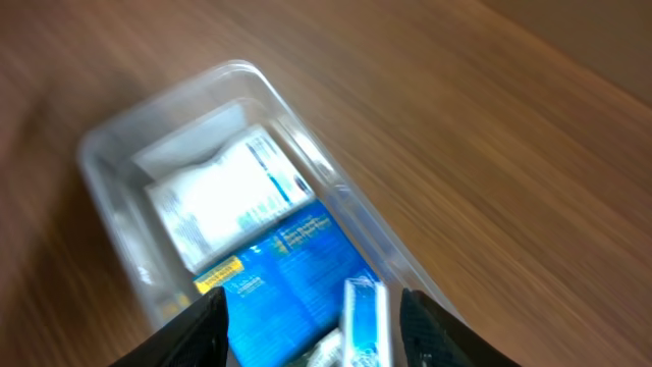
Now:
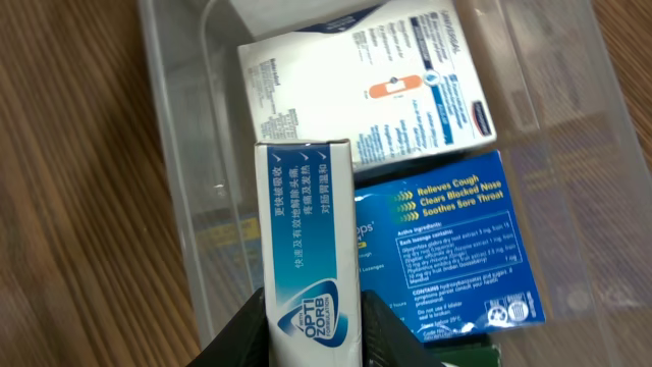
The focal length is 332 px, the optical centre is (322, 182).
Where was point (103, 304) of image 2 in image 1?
out of view
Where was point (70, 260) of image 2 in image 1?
out of view
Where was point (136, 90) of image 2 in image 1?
[65, 220]
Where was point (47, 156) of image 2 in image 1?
out of view
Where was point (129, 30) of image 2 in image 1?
[64, 178]
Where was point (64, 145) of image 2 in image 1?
out of view
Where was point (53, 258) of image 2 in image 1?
out of view
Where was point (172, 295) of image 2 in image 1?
out of view
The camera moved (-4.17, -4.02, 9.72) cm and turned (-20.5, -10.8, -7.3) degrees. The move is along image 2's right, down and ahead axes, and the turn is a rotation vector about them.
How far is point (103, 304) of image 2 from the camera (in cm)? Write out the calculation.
In image 1: out of view, so can't triangulate
Depth by eye ≈ 21.4 cm
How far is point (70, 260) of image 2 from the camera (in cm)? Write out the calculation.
In image 1: out of view, so can't triangulate
Depth by eye ≈ 21.9 cm
